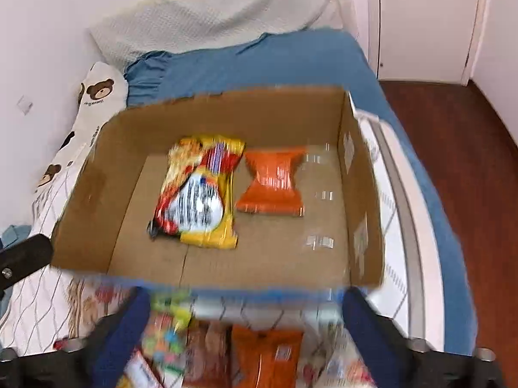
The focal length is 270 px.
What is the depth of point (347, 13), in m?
1.05
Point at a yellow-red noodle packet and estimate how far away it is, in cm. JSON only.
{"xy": [200, 192], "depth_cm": 31.8}
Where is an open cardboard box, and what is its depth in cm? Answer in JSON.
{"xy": [92, 200], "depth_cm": 29.2}
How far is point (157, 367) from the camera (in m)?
0.27
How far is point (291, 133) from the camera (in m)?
0.35
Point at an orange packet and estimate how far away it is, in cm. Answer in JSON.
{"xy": [273, 183], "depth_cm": 31.6}
